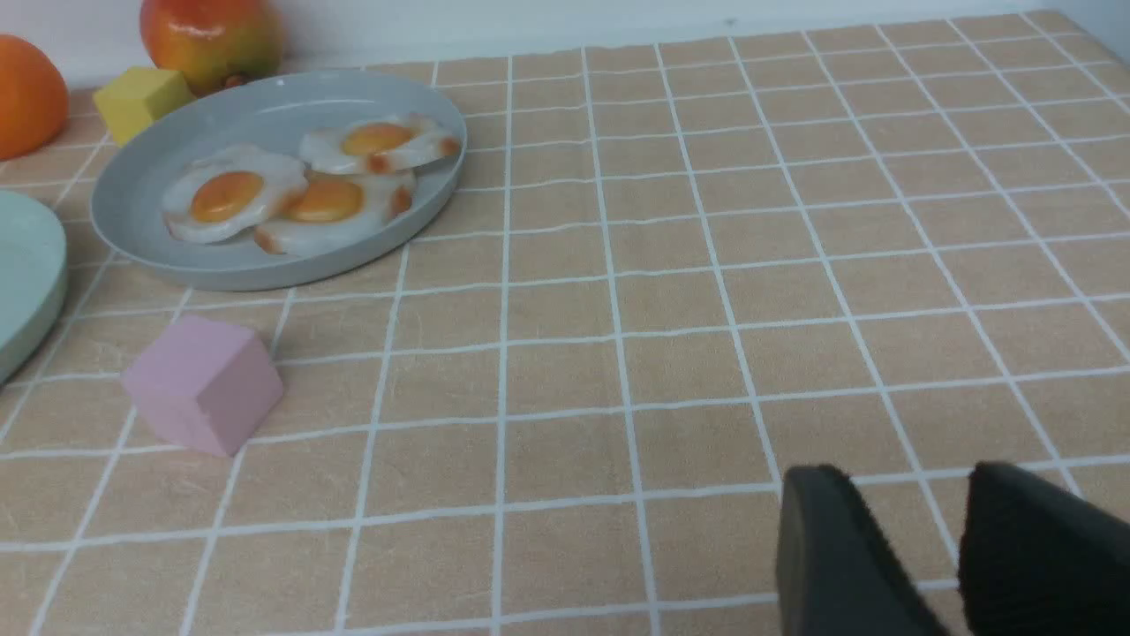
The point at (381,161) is 1.6cm above the table.
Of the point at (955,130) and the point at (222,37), the point at (222,37) is higher.
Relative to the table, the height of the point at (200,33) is 5.0cm.
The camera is 23.0cm above the table.
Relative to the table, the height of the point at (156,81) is 3.3cm.
